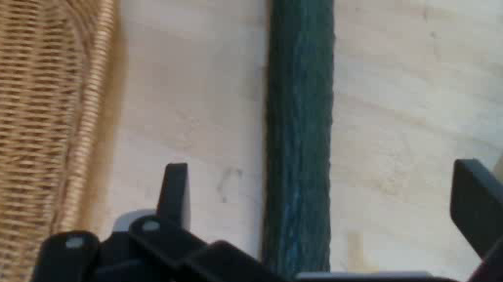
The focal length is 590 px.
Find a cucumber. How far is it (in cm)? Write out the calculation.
Pixel: (299, 97)
Opposite edges: (267, 85), (332, 87)
Span in the image = √((332 − 267)² + (87 − 85)²) = 65 px
True span ≈ 3.6 cm
Distance from the camera = focal length × true span / span in the image = 590 × 3.6 / 65 = 32.7 cm
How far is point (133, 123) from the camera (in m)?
0.38
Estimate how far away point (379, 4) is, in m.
0.37
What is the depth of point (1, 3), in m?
0.42
